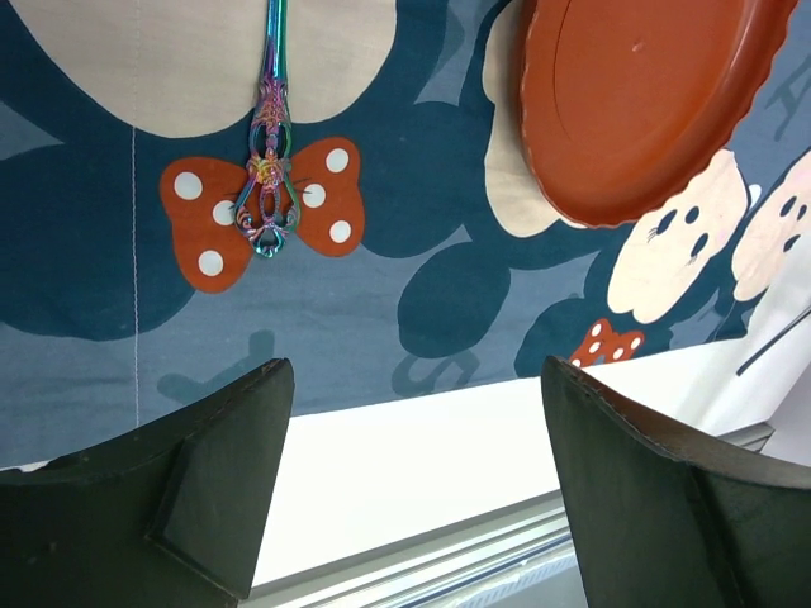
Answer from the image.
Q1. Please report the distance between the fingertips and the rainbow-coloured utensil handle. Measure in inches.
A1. 3.9 in

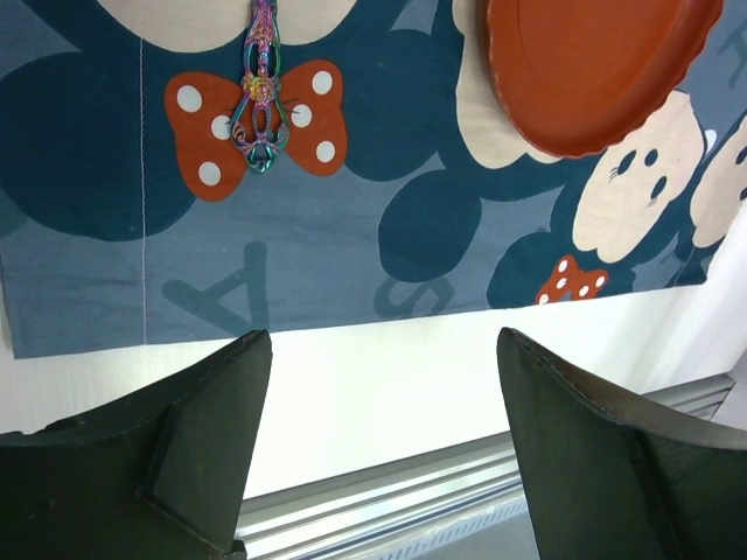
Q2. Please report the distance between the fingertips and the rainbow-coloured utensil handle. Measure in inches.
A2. 4.6 in

